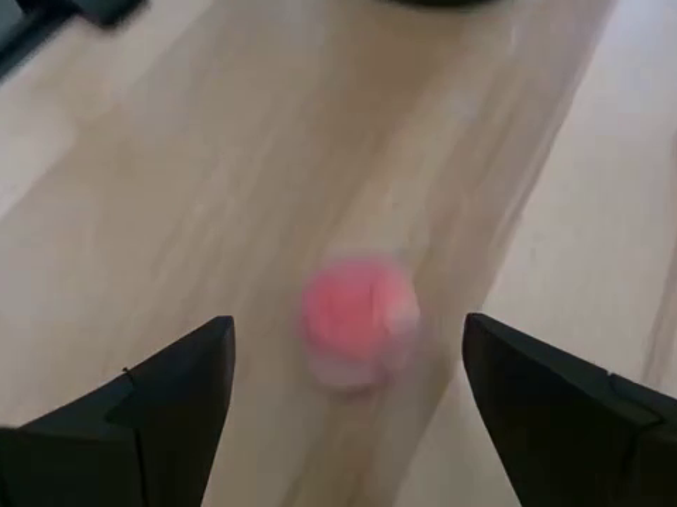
[request] Judging from the image, how far is point column 337, row 382 from point column 604, row 440? (in cm)
[reply] 6.3 cm
[request] Judging from the image, how far is point column 442, row 240 from point column 485, row 244? (in cm)
[reply] 1.3 cm
[request] Judging from the image, how far is point column 488, row 258 from point column 116, row 417? (in cm)
[reply] 10.7 cm
[request] Need depth of point column 485, row 244 from the camera. (in cm)
[reply] 13.6 cm
[request] is point column 337, row 382 closer than 5 cm to the camera
Answer yes or no.
[reply] No
